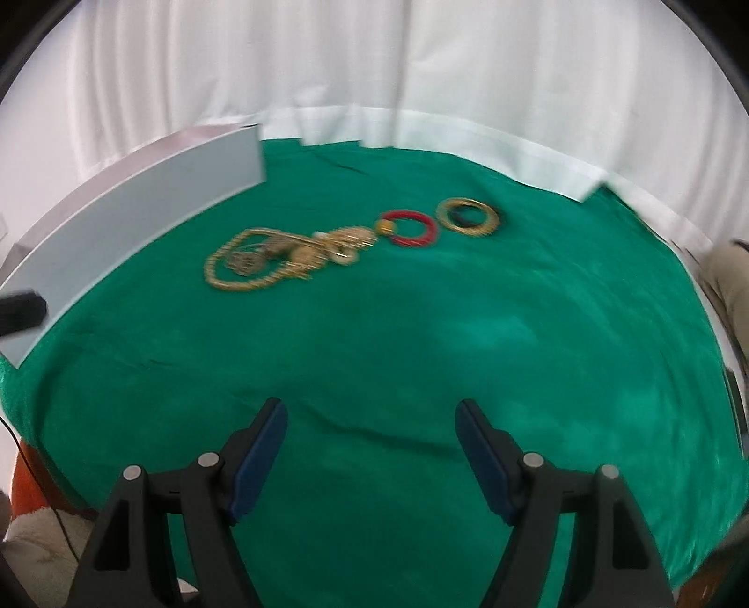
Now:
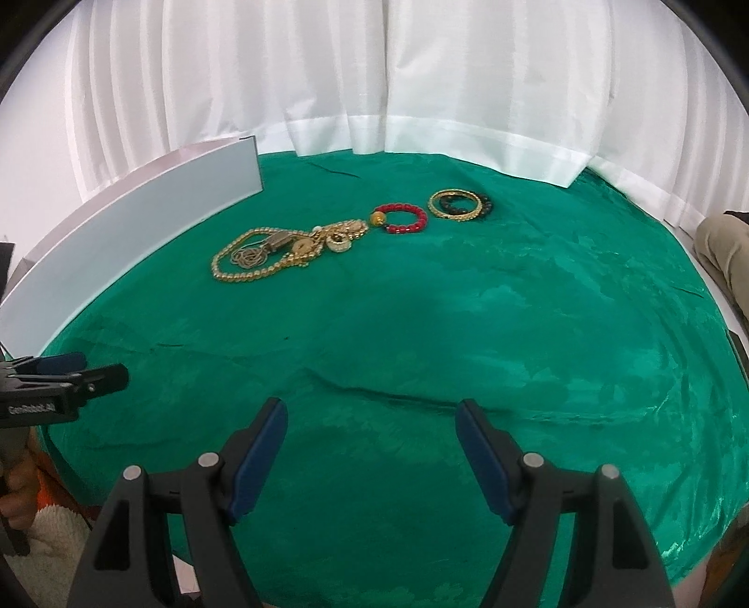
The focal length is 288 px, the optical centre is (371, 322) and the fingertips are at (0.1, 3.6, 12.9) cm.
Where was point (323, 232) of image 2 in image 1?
[327, 239]
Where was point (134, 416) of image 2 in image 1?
[126, 436]
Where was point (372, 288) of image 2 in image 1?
[376, 312]
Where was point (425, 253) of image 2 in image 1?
[432, 272]
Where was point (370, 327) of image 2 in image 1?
[371, 357]
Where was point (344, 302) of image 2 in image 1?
[345, 327]
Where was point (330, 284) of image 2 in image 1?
[331, 302]
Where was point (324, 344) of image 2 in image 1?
[323, 373]
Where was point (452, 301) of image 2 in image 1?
[457, 331]
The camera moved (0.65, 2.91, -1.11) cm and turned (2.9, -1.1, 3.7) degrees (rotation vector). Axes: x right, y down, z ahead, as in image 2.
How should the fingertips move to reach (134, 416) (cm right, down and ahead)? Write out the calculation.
Match in image 1: (126, 436)
Lens distortion: too large to triangulate
Estimated depth ≈ 14.1 cm
Right of the camera ≈ -16.5 cm
Down from the camera ≈ 6.6 cm
From the fingertips = (right, down, depth) − fingertips = (-16.5, 6.6, 14.1) − (0.1, 3.6, 12.9) = (-16.6, 3.0, 1.2) cm
Between the fingers? no
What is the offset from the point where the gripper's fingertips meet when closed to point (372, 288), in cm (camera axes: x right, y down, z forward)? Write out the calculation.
Match in image 1: (376, 312)
Lens distortion: small
Corrected for the turn = (376, 312) rotated by (-2.9, 1.1, -3.7) degrees = (381, 326)
Disparity in y = 326 − 288 = 38 px
Pixels from centre = 326 − 322 = 4 px
Depth = (focal length × move down − pixels from centre × move ahead) / disparity = (288 × 2.91 − 4 × (-1.11)) / 38 = (838.08 − (-4.44)) / 38 = 842.52 / 38 = 22.2 cm
Right of the camera = (x − centre x) × depth / focal length = (372 − 371) × 22.2 / 288 = 0.1 cm
Down from the camera = (y − centre y) × depth / focal length = (288 − 322) × 22.2 / 288 = -2.6 cm
From the fingertips = (right, down, depth) − fingertips = (0.1, -2.6, 22.2) − (0.1, 3.6, 12.9) = (0.0, -6.2, 9.3) cm
Between the fingers? no
